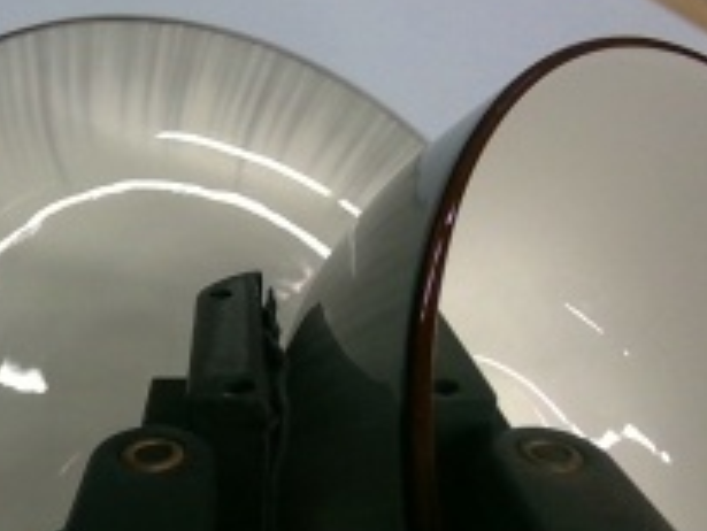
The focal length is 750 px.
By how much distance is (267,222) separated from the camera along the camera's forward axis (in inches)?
7.42

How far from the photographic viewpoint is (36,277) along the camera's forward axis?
146mm

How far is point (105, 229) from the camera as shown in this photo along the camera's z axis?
16.1cm

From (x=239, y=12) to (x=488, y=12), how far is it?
0.14 m

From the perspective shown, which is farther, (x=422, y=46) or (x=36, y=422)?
(x=422, y=46)

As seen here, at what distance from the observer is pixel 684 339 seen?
0.17 metres

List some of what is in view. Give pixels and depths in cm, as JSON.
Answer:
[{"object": "bowl", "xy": [694, 294], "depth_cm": 16.8}, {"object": "plate", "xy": [8, 263], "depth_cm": 14.3}]

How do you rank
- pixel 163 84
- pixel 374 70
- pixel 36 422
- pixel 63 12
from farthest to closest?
1. pixel 374 70
2. pixel 63 12
3. pixel 163 84
4. pixel 36 422

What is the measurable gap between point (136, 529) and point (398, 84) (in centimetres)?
22.6

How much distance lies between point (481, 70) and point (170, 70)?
0.17 m

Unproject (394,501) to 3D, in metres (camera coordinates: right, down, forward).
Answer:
(0.004, 0.022, 0.069)

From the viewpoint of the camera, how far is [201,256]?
0.17m

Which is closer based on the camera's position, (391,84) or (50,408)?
(50,408)

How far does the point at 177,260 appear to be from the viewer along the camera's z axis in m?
0.17

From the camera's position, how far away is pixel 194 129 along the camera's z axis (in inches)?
7.00

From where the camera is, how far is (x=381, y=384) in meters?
0.08

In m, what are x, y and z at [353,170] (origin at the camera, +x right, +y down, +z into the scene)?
(-0.001, -0.024, 0.198)

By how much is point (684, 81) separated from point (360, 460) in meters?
0.09
